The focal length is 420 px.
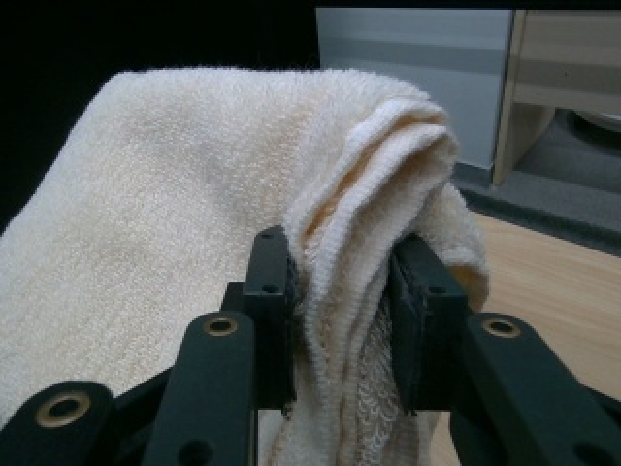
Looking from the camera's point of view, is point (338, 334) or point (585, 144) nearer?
point (338, 334)

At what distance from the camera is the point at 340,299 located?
85 millimetres

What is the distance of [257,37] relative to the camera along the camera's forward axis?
1.025 meters

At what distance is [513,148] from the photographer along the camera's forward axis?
4.992 feet

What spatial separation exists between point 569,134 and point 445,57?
721 mm

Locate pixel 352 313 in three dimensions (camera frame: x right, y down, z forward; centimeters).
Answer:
(0.8, 1.6, 8.3)

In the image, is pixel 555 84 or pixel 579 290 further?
pixel 555 84

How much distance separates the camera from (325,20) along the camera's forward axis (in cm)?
154.8

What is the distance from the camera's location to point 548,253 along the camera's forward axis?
1.496 feet

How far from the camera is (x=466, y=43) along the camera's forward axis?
1.316 meters

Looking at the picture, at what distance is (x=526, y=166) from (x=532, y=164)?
0.024m

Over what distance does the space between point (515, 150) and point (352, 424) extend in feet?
5.482

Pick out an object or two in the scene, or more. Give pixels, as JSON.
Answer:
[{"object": "layered towel", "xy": [181, 222]}]

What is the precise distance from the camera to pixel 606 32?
1.110 meters

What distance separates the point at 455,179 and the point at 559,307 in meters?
1.271

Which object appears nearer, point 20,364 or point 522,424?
point 522,424

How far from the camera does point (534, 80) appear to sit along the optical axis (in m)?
1.275

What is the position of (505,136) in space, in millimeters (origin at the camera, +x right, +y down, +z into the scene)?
(649, -321, 1420)
